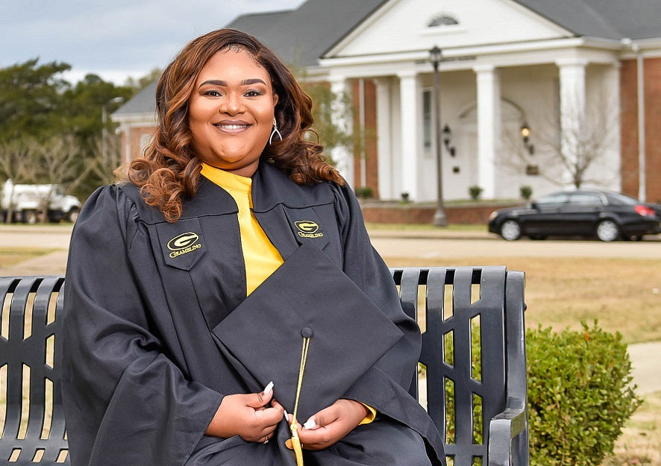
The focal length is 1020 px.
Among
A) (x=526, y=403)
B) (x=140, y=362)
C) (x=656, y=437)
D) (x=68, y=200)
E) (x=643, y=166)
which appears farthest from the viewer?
(x=68, y=200)

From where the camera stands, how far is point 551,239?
90.3 ft

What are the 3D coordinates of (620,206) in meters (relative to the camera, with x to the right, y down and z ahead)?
(7.29, -0.66, 25.64)

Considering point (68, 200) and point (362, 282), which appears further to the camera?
point (68, 200)

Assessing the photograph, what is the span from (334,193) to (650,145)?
3441cm

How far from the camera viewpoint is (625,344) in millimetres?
5320

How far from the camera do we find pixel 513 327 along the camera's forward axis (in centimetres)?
375

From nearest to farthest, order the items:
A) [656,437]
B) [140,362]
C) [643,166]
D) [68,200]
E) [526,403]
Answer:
[140,362]
[526,403]
[656,437]
[643,166]
[68,200]

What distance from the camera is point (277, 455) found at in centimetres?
303

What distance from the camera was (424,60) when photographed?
3672 centimetres

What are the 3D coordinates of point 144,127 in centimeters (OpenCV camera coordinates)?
(-884, -503, 4844)

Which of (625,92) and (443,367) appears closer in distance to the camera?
(443,367)

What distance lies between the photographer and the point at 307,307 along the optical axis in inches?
124

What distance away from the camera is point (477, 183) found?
3891cm

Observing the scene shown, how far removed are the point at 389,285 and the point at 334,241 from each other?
24 centimetres

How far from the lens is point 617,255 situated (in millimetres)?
20531

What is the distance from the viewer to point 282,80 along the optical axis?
3.53 metres

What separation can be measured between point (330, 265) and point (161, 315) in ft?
1.78

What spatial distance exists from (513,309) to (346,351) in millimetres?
904

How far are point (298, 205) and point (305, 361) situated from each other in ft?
1.98

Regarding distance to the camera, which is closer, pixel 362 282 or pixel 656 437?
pixel 362 282

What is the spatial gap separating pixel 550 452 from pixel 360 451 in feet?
6.96

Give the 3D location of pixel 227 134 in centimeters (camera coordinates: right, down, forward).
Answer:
(-34, -33, 338)
